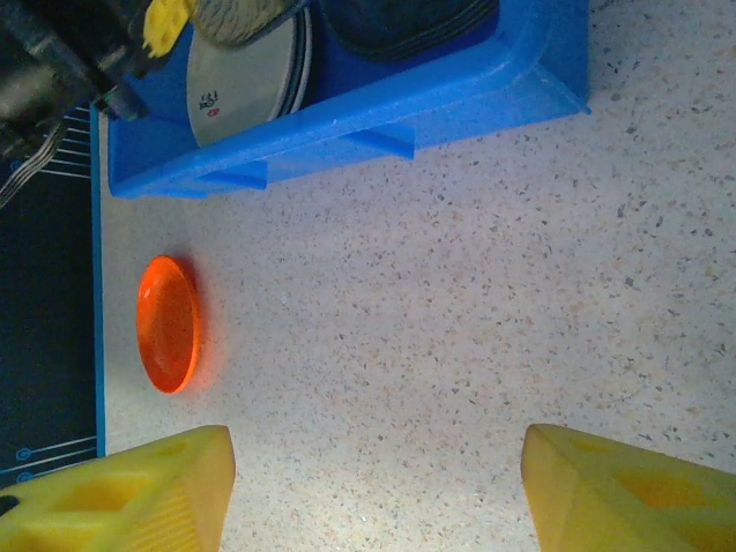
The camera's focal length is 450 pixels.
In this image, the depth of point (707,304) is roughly 0.180 metres.
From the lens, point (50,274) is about 0.699 metres away.
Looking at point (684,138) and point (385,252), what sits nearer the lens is point (684,138).
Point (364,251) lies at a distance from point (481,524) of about 0.180 metres.
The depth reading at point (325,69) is 0.325 metres.
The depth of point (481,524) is 0.249 metres.
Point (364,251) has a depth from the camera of 0.310 metres.
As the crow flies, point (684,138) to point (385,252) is 0.169 metres.
